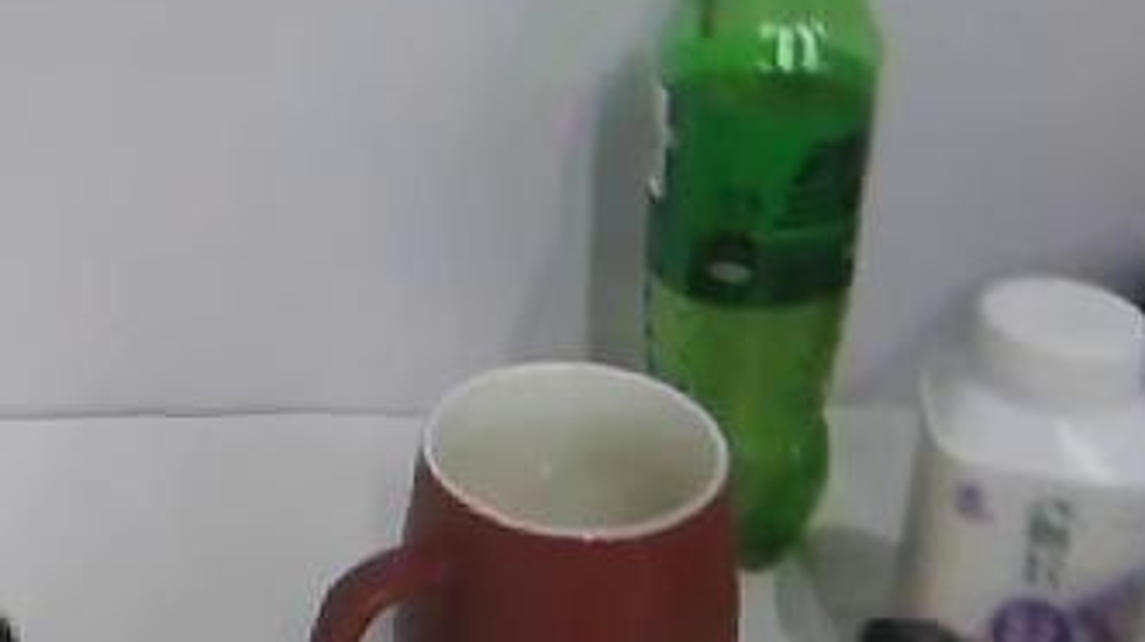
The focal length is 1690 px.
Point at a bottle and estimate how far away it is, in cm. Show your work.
Pixel: (774, 50)
Opposite edges: (660, 145), (865, 171)
Span in the image = √((865 − 660)² + (171 − 145)²) = 207 px
Actual span ≈ 5.7 cm
Depth = focal length × actual span / span in the image = 1690 × 5.7 / 207 = 46.5 cm
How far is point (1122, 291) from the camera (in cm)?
60.8
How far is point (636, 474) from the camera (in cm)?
46.1
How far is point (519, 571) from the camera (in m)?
0.404
